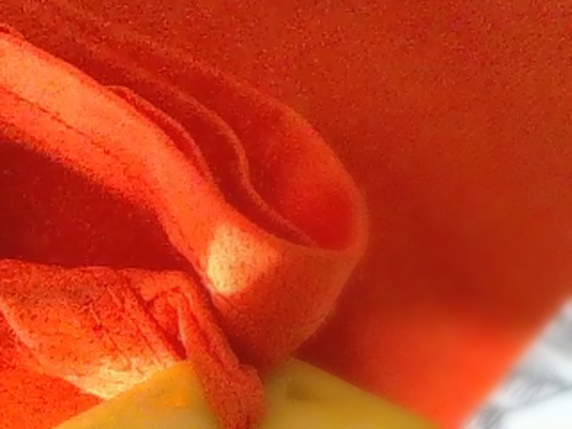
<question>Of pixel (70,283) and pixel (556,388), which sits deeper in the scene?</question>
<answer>pixel (556,388)</answer>
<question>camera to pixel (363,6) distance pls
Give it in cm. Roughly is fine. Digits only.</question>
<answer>12</answer>
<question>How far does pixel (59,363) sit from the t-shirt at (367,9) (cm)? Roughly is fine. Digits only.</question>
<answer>8</answer>
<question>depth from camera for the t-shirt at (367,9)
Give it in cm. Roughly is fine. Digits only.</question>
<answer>12</answer>
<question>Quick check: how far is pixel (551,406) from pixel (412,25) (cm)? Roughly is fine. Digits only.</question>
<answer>7</answer>
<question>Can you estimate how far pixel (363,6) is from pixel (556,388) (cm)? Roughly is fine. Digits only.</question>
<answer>8</answer>
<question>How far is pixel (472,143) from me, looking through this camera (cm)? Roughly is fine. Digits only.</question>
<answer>12</answer>
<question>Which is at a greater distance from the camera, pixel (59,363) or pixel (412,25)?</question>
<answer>pixel (412,25)</answer>
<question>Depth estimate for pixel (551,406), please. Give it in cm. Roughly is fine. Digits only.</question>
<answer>13</answer>
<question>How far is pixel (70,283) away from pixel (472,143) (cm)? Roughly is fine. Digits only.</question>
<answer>7</answer>
